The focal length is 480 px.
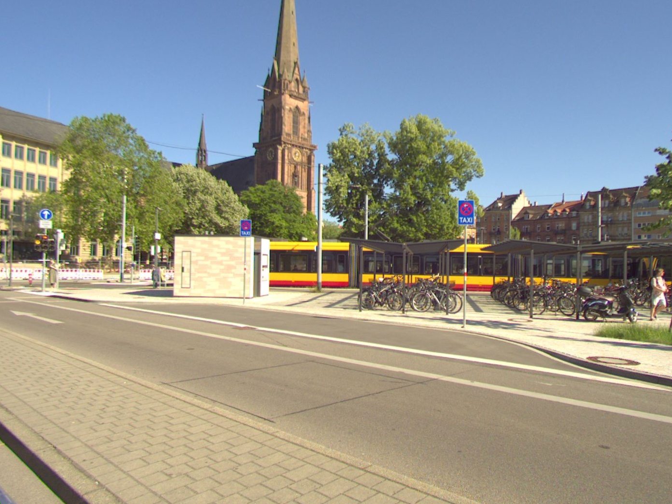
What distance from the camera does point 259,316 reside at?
607 inches

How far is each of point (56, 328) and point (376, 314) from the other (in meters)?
9.20

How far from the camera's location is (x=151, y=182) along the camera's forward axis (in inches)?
2598

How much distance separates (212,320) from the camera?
14.3 m

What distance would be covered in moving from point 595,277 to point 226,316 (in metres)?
25.1

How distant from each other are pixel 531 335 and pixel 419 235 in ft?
150

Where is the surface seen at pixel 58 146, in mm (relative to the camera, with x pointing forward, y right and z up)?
(66312, -36238, 13490)

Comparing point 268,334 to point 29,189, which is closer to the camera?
point 268,334

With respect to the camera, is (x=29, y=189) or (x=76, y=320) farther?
(x=29, y=189)

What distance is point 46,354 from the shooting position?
24.7ft

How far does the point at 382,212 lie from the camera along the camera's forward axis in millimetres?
62430

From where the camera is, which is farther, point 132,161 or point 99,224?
point 99,224

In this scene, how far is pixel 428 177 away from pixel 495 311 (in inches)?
1655

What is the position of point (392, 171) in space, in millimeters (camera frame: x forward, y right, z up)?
(58756, 7015, 9512)

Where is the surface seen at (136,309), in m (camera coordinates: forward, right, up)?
(18.10, -7.16, -2.03)

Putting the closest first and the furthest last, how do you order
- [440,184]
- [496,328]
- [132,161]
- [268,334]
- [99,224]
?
[268,334] → [496,328] → [440,184] → [132,161] → [99,224]

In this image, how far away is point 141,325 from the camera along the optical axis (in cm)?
1294

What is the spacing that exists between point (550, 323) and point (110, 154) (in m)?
66.5

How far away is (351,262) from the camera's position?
33.4 meters

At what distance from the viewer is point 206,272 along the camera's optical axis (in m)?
22.8

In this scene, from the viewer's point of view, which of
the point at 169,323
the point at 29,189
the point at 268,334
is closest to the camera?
the point at 268,334

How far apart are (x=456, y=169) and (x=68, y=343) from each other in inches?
2162

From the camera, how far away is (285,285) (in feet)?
111
